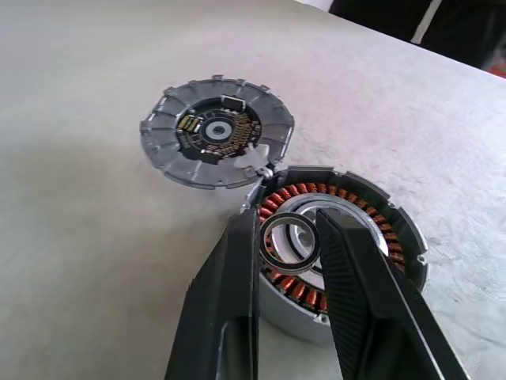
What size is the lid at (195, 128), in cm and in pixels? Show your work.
Physical size ≈ 8.7 cm
Opposite edges: (145, 118), (286, 147)
Apparent size = √((286 − 145)² + (147 − 118)²) = 144 px
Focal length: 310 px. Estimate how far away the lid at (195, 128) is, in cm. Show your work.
Depth = focal length × physical size ÷ apparent size = 310 × 8.7 ÷ 144 = 18.7 cm
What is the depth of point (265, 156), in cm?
17.5
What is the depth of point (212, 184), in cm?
16.4
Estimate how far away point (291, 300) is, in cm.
12.2
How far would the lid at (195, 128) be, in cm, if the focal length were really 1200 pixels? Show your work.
Depth = focal length × physical size ÷ apparent size = 1200 × 8.7 ÷ 144 = 72.5 cm
